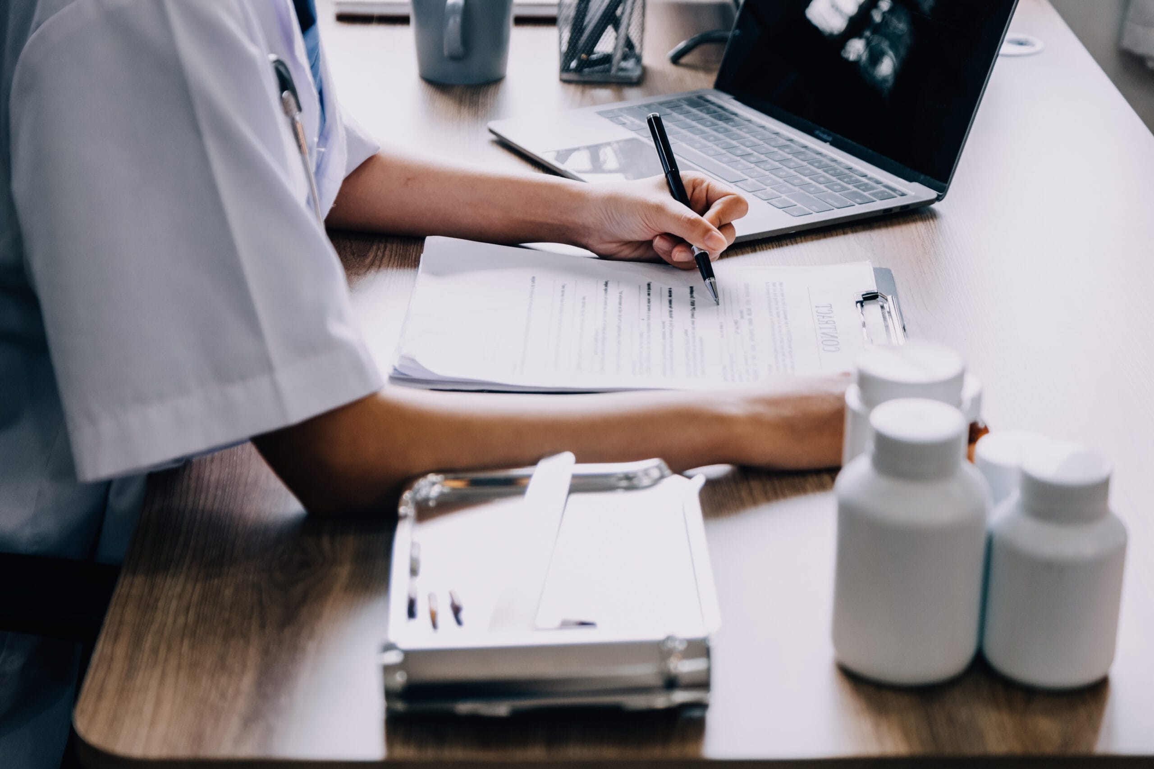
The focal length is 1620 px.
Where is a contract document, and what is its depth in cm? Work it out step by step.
Pixel: (620, 320)
Endpoints: (405, 320), (858, 324)
Size in the image = √((858 - 405)² + (324 - 320)²) = 453 px
Actual size ≈ 26.4 cm
Depth = focal length · actual size / size in the image = 1620 · 26.4 / 453 = 94.4 cm
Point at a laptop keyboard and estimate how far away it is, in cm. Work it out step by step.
Pixel: (756, 156)
Endpoints: (599, 112), (904, 195)
Size in the image = √((904 - 599)² + (195 - 112)²) = 316 px
Actual size ≈ 23.2 cm
Depth = focal length · actual size / size in the image = 1620 · 23.2 / 316 = 118.9 cm
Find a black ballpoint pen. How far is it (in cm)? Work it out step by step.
Pixel: (680, 197)
Endpoints: (652, 112), (719, 303)
Size in the image = √((719 - 652)² + (303 - 112)²) = 202 px
Actual size ≈ 13.3 cm
Depth = focal length · actual size / size in the image = 1620 · 13.3 / 202 = 106.7 cm
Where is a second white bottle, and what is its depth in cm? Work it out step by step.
Pixel: (909, 548)
Endpoints: (903, 684), (919, 400)
Size in the image = √((919 - 903)² + (684 - 400)²) = 284 px
Actual size ≈ 11.7 cm
Depth = focal length · actual size / size in the image = 1620 · 11.7 / 284 = 66.7 cm
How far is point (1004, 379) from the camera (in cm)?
90.0
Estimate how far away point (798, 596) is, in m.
0.752
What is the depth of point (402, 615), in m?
0.711
